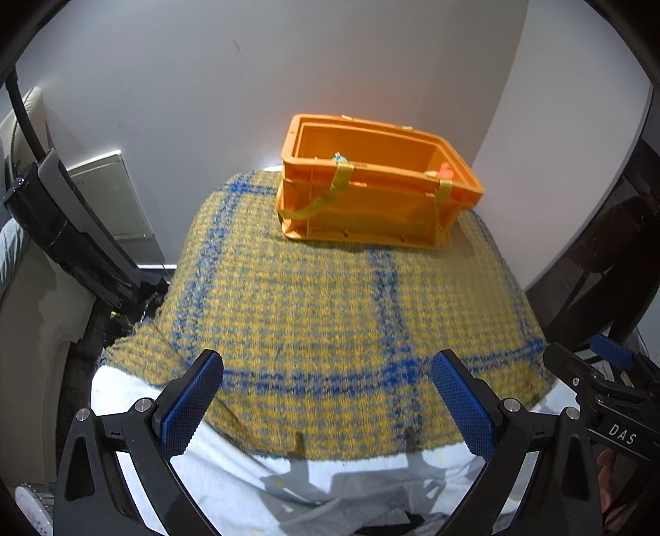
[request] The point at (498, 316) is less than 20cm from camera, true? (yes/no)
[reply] no
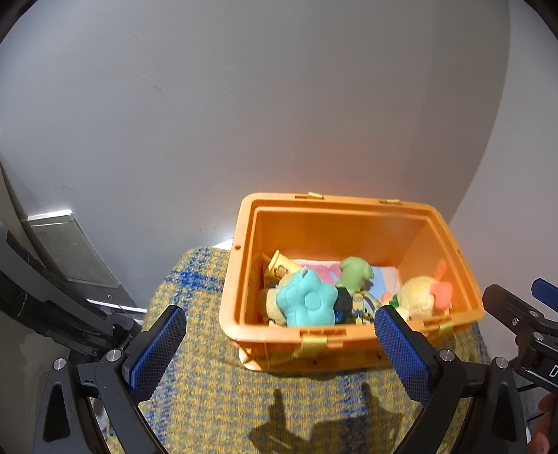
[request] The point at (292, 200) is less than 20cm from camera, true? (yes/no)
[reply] no
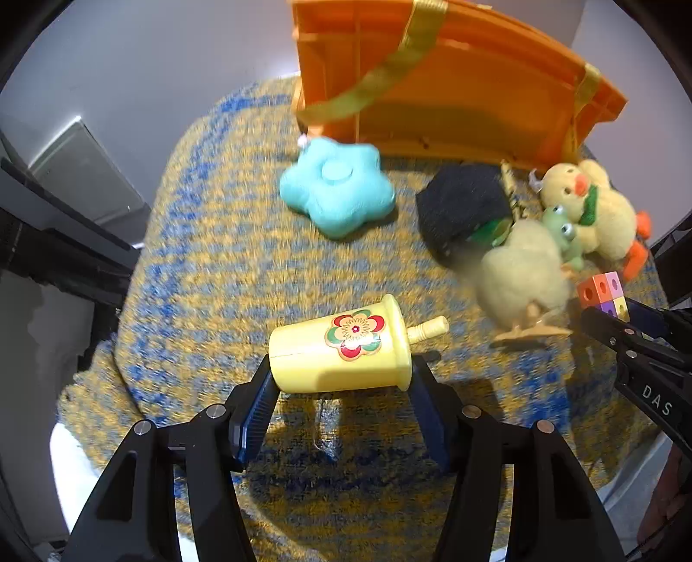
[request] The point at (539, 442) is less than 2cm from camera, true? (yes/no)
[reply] no
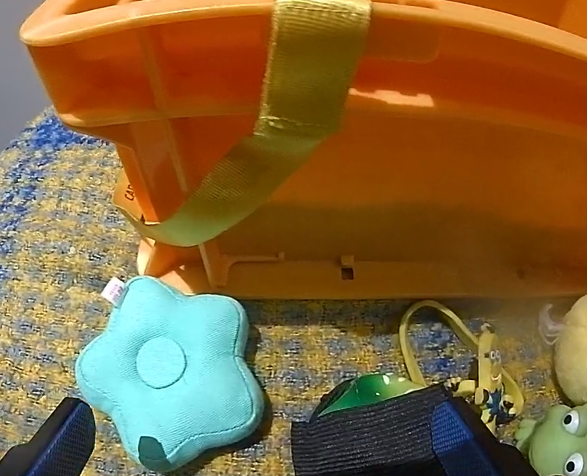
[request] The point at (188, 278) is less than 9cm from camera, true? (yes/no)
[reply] no
